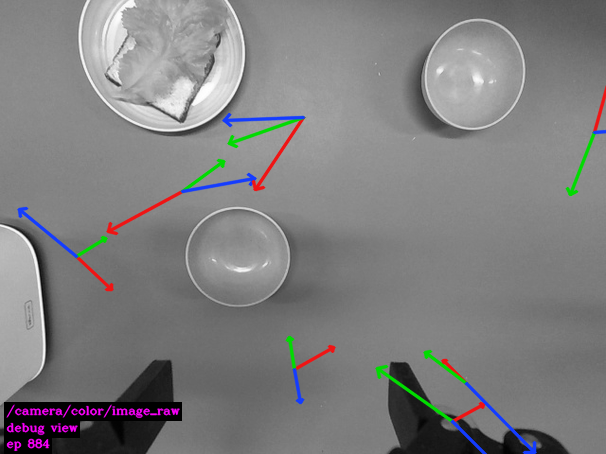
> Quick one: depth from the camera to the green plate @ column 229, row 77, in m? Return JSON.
{"estimate_m": 0.478}
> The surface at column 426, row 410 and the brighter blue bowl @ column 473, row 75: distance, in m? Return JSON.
{"estimate_m": 0.517}
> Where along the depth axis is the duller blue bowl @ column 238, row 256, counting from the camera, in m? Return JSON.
{"estimate_m": 0.525}
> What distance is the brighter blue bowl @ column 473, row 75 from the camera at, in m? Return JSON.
{"estimate_m": 0.507}
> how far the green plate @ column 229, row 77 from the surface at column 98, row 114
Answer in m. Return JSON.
{"estimate_m": 0.183}
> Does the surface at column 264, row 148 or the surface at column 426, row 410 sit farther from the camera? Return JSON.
{"estimate": "surface at column 264, row 148"}
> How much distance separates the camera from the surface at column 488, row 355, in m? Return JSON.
{"estimate_m": 0.598}
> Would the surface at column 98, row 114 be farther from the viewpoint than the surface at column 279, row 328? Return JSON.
{"estimate": false}
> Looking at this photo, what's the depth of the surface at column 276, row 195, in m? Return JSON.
{"estimate_m": 0.523}
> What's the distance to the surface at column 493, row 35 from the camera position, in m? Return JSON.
{"estimate_m": 0.473}
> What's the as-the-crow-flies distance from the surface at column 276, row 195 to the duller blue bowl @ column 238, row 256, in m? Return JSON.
{"estimate_m": 0.104}
